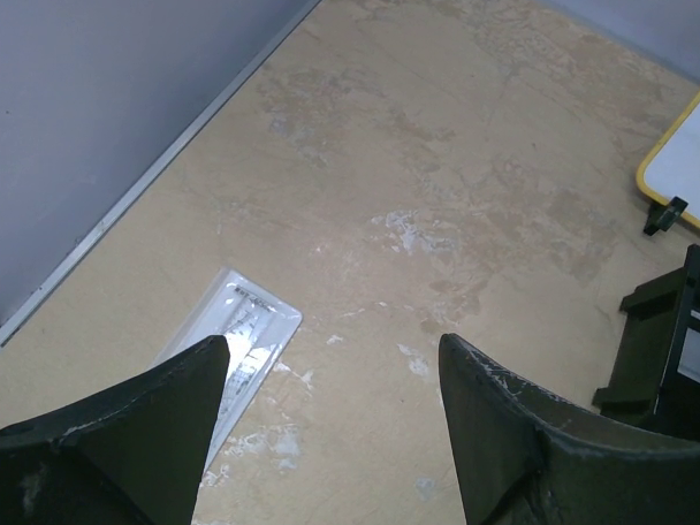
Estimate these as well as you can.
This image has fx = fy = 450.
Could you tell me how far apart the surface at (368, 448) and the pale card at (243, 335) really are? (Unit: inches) ~5.3 inches.
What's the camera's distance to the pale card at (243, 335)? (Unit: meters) ~0.365 meters.
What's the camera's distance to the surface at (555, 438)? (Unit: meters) ~0.065 meters.
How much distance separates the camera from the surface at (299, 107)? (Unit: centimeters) ~45.0 centimeters.
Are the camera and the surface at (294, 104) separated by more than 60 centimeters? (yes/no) No.
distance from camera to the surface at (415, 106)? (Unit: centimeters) ~46.0 centimeters.
